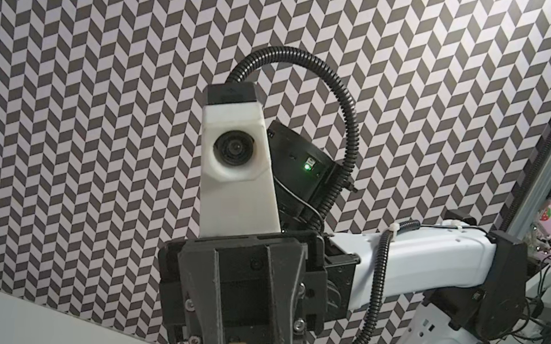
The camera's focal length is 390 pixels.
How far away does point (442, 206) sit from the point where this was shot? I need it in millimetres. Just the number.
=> 754
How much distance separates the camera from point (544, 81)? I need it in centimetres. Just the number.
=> 72.9
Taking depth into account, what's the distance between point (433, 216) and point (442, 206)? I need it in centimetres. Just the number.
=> 2.2
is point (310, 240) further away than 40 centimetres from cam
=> no
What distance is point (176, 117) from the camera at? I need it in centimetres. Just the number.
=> 71.2
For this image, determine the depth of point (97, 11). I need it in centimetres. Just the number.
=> 67.9
